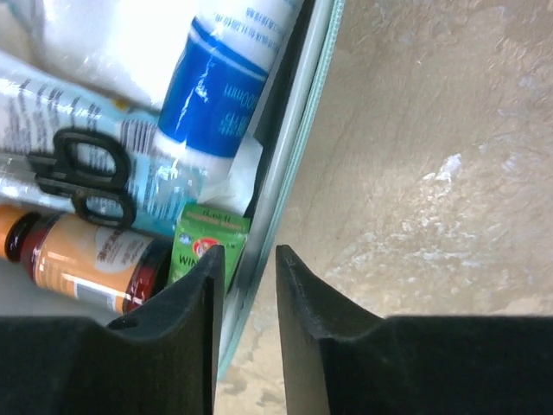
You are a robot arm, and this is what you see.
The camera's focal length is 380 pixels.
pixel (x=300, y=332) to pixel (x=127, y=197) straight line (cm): 13.3
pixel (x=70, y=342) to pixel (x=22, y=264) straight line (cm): 19.5
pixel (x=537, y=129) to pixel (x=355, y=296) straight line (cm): 13.2
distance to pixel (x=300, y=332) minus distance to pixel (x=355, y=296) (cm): -16.0
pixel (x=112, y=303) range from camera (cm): 18.6
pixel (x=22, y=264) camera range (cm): 18.8
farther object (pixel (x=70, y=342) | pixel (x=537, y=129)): pixel (x=537, y=129)
